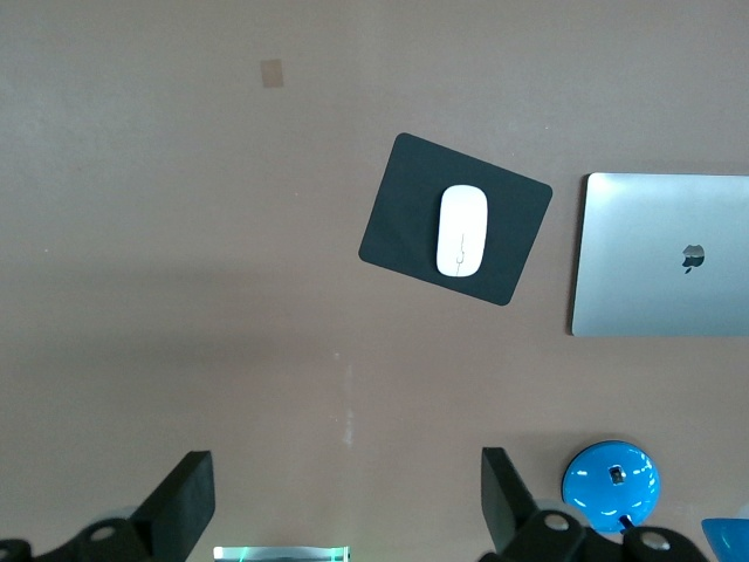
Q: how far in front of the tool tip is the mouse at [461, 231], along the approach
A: 40.3 cm ahead.
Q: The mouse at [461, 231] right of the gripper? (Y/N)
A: Y.
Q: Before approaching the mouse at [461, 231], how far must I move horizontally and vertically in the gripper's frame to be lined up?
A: It's 11.2 cm right and 9.5 cm up.
